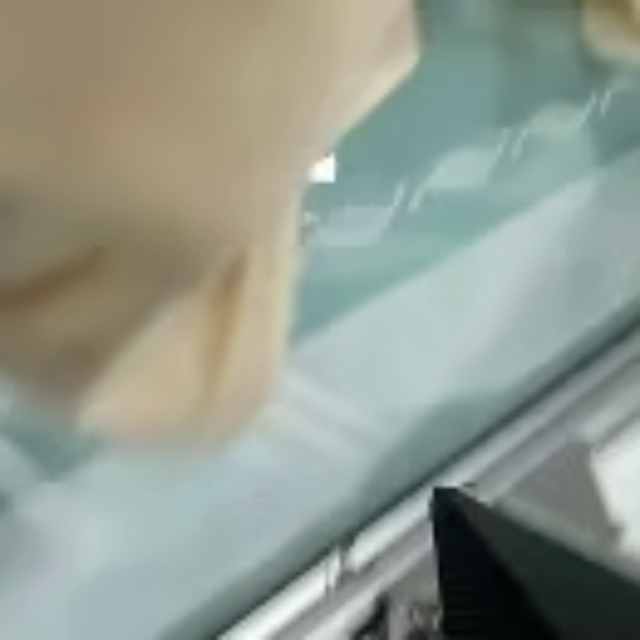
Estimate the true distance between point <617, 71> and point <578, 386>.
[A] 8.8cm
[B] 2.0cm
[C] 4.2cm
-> [A]
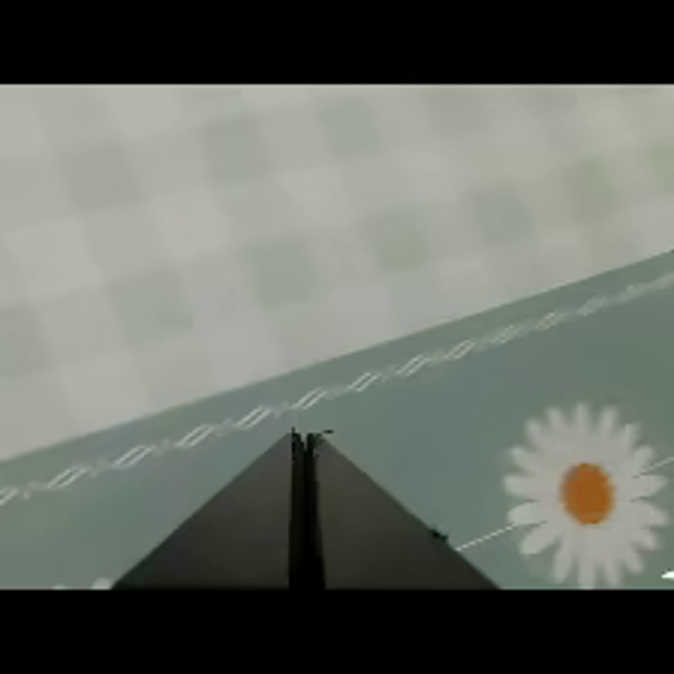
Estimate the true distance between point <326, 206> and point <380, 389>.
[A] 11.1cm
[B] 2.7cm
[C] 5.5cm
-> [A]
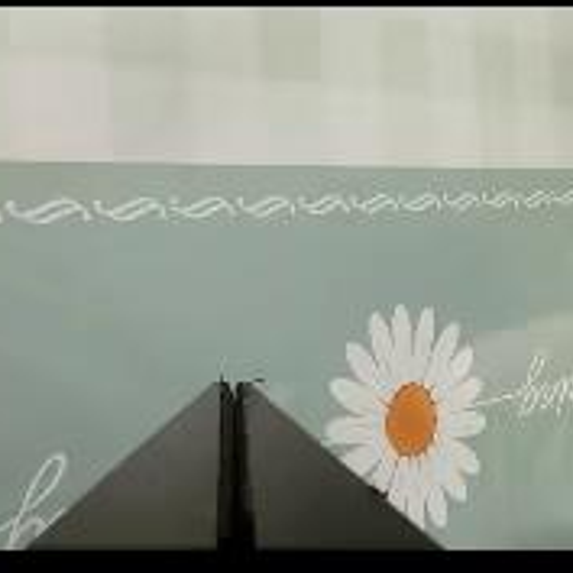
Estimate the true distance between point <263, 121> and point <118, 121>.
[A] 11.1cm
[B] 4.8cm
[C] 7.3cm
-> [C]
